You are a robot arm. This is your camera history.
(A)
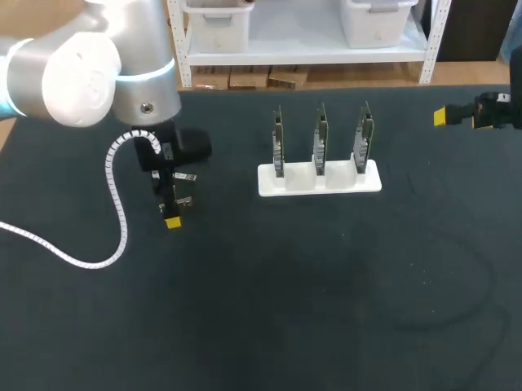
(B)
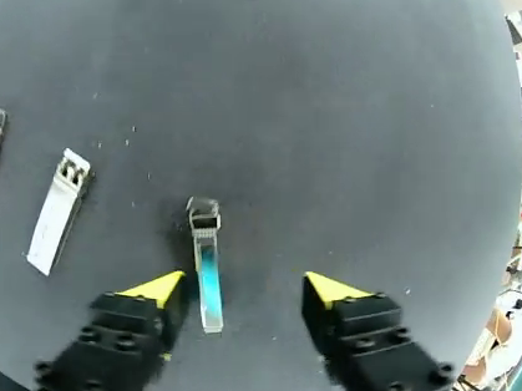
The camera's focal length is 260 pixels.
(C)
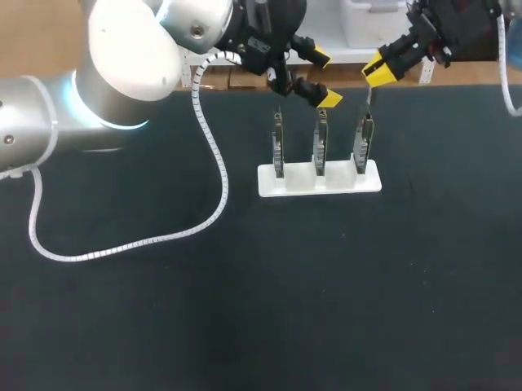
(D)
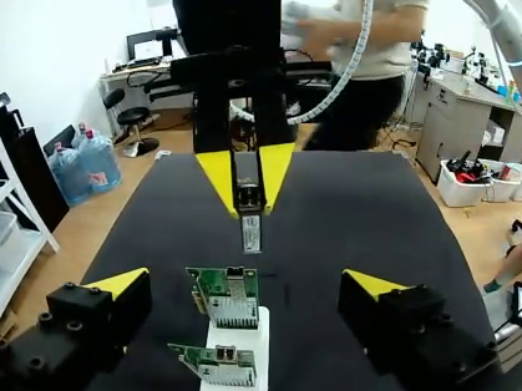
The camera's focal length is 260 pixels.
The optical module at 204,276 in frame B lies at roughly ten centimetres from the camera.
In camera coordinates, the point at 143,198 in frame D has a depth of fifty-four centimetres.
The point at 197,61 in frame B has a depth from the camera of ten centimetres.
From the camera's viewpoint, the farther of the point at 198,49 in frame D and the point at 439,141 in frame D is the point at 439,141 in frame D.
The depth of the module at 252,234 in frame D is seventeen centimetres.
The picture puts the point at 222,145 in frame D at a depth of fifteen centimetres.
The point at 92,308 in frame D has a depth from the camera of six centimetres.
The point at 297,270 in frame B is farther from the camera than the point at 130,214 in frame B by two centimetres.
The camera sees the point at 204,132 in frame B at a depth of eleven centimetres.
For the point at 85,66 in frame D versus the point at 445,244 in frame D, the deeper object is the point at 85,66 in frame D.
